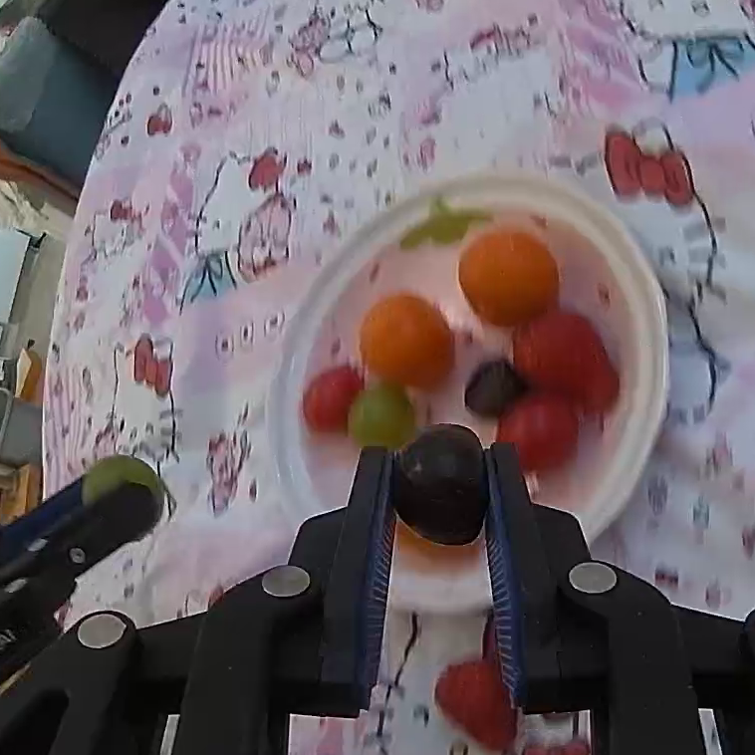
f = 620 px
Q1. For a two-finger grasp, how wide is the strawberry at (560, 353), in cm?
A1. Something like 3.2cm.

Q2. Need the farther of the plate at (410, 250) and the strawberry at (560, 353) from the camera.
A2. The plate is the more distant one.

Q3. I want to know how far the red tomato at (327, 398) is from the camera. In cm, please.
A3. It's roughly 28.9cm from the lens.

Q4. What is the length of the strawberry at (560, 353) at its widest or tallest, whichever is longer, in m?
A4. I make the strawberry at (560, 353) about 0.046m.

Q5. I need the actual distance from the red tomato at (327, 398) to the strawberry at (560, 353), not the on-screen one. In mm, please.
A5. The distance is about 117mm.

